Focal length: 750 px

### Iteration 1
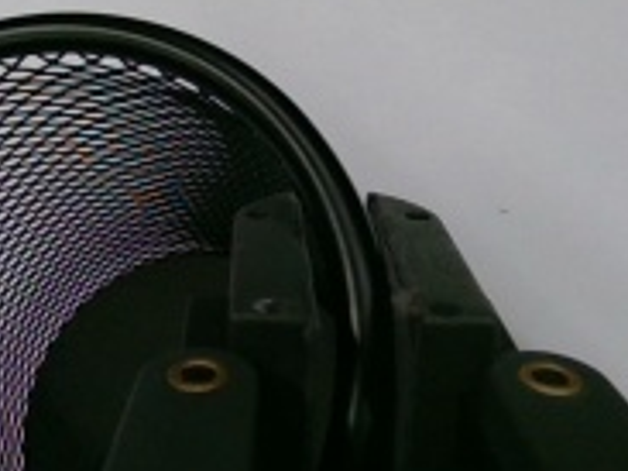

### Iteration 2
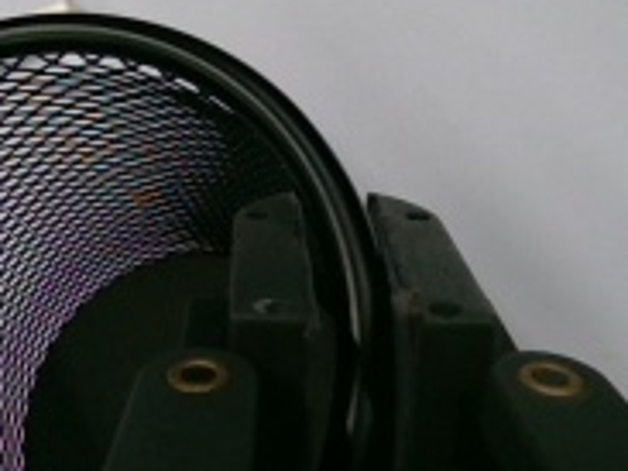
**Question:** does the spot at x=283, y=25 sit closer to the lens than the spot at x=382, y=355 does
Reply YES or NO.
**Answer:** NO

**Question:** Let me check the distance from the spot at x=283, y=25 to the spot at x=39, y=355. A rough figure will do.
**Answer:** about 13 centimeters

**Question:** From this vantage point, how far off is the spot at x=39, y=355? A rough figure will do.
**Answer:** about 18 centimeters

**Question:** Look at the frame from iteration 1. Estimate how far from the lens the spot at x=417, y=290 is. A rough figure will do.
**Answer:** about 8 centimeters

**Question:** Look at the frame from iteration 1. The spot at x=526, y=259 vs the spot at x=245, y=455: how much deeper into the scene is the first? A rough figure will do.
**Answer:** about 16 centimeters

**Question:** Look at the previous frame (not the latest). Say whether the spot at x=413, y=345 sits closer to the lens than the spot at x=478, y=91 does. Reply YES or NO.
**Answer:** YES

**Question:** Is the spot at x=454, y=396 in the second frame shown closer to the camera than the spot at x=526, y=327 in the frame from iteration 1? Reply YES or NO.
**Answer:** YES

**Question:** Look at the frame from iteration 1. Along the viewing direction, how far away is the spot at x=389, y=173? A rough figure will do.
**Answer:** about 23 centimeters

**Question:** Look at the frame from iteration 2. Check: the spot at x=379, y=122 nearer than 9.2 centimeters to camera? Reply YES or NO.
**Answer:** NO

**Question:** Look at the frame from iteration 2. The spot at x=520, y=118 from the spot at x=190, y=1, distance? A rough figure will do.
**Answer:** about 11 centimeters

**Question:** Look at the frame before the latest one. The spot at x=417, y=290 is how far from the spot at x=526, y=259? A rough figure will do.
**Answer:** about 15 centimeters

